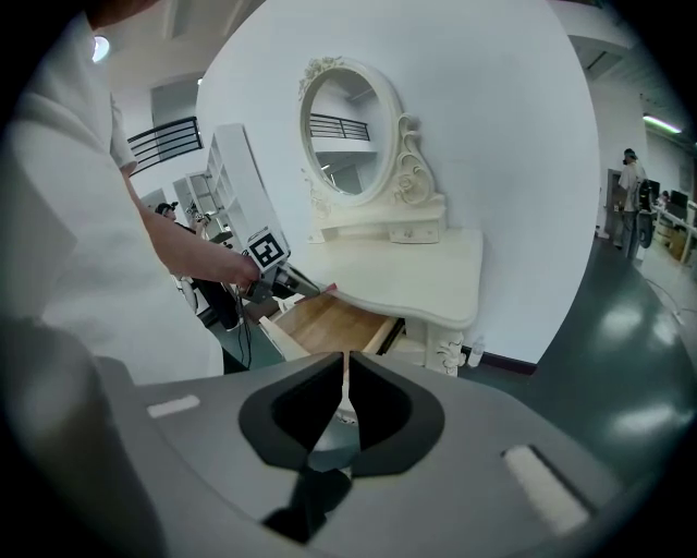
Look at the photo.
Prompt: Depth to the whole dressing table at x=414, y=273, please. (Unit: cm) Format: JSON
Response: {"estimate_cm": 39.5}

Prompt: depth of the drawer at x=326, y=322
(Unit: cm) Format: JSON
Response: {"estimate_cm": 55.2}

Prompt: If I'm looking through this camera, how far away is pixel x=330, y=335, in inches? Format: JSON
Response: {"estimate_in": 19.4}

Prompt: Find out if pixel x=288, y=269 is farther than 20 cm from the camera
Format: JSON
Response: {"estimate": true}

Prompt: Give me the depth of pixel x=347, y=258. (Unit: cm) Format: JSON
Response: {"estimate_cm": 59.5}

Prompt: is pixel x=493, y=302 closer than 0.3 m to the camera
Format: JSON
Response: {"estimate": false}

